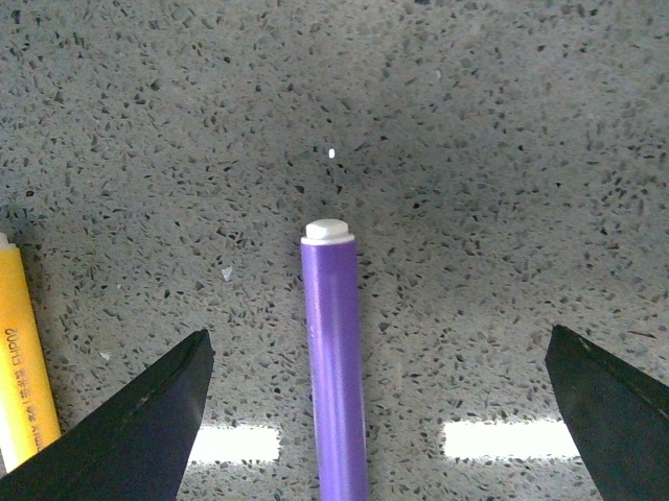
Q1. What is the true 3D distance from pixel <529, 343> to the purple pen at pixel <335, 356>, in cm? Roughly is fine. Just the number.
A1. 6

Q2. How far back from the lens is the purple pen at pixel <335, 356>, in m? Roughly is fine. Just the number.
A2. 0.12

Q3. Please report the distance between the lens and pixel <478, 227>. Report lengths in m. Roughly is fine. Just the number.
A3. 0.13

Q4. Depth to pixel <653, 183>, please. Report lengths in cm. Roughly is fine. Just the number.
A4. 12

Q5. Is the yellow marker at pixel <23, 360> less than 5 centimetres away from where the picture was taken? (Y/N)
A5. N

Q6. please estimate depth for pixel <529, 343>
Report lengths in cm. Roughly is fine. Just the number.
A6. 13

